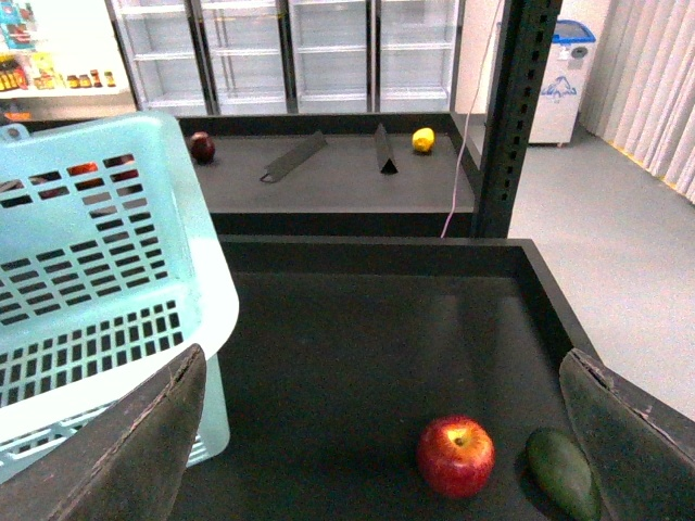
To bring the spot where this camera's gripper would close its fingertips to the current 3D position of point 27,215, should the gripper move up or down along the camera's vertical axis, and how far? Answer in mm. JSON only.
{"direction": "up", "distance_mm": 68}

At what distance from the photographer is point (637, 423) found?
0.249ft

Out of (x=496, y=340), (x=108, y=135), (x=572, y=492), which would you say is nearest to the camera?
(x=108, y=135)

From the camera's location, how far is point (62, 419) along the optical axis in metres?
0.174

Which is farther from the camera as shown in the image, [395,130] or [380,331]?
[395,130]

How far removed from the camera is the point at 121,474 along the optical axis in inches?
2.67

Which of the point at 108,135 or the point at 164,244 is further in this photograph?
the point at 164,244

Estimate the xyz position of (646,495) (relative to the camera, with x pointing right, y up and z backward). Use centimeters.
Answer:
(5.3, -4.0, -7.5)

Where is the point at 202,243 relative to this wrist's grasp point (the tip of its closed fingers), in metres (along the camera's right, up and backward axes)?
(-0.094, 0.036, -0.156)

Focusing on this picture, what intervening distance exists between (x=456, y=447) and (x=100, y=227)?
0.424m

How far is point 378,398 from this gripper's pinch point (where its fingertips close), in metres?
0.507

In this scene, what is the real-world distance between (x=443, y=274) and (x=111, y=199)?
57.6 cm

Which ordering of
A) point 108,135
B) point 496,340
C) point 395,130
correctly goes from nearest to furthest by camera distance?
point 108,135, point 496,340, point 395,130

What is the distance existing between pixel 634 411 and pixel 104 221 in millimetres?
448

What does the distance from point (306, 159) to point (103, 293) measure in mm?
928

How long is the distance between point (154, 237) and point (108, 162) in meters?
0.088

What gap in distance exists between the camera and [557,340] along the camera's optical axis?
0.617 meters

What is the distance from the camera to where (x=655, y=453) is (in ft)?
0.239

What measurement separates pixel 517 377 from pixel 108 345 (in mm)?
520

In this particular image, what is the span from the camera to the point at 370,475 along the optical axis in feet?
1.608

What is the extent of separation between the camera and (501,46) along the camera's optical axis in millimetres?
642

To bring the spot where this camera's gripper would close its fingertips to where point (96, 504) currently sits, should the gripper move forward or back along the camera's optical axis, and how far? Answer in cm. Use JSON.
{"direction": "back", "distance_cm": 3.8}

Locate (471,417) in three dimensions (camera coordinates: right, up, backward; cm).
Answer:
(15.9, -19.5, -55.3)

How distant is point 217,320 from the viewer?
0.208 m

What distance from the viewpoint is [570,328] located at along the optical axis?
0.601 m

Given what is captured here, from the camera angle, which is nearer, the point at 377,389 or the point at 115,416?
the point at 115,416

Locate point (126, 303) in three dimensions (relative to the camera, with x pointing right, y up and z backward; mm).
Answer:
(-238, -41, -463)
